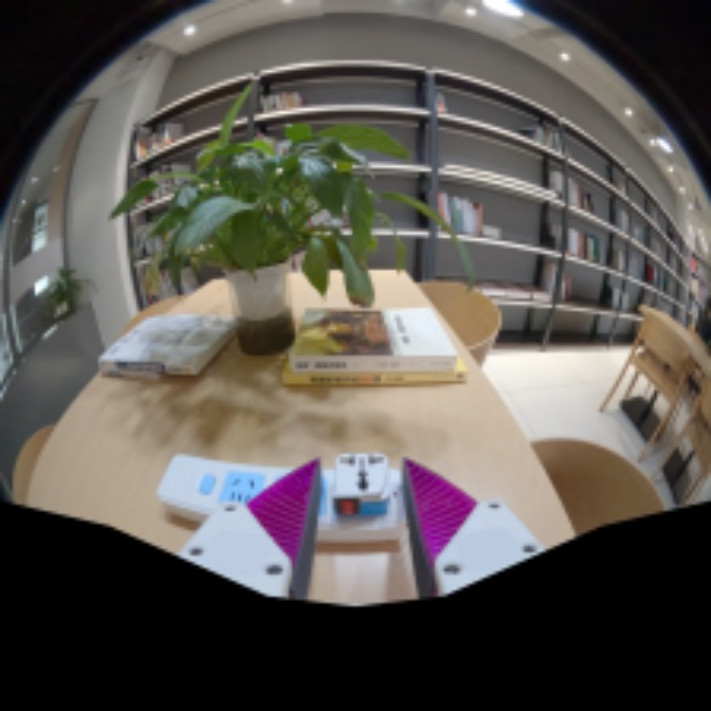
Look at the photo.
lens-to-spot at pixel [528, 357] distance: 1.79 m
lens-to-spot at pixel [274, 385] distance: 0.34 m
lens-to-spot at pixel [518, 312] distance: 2.07 m
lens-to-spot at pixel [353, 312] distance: 0.43 m
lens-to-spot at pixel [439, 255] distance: 1.87 m
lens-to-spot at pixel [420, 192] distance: 1.60 m
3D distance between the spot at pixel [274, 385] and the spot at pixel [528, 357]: 2.01 m
